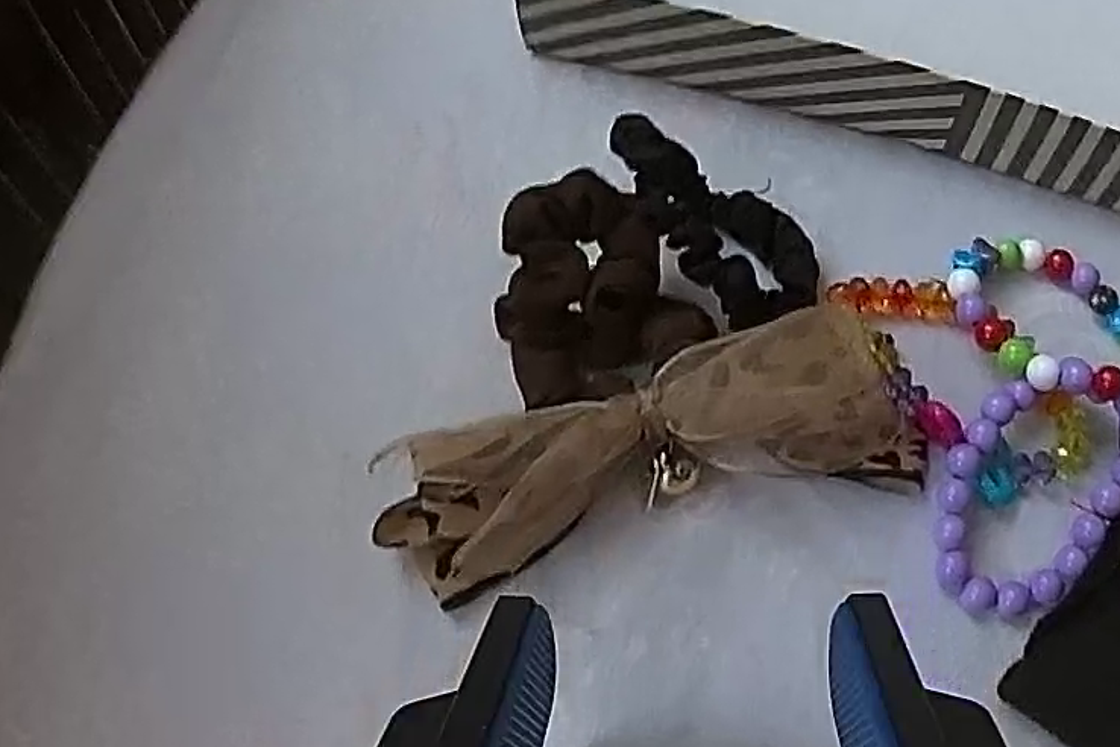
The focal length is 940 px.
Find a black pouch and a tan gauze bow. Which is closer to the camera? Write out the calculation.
Black pouch: at (1119, 667), depth ≈ 19.9 cm
Tan gauze bow: at (789, 393), depth ≈ 22.4 cm
Depths: 19.9 < 22.4
Answer: black pouch
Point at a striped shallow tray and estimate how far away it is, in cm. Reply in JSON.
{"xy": [739, 58], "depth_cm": 28.2}
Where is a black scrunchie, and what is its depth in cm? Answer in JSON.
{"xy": [673, 195], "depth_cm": 24.2}
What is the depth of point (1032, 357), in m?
0.251
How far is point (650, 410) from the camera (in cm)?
22.4
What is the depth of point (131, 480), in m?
0.234
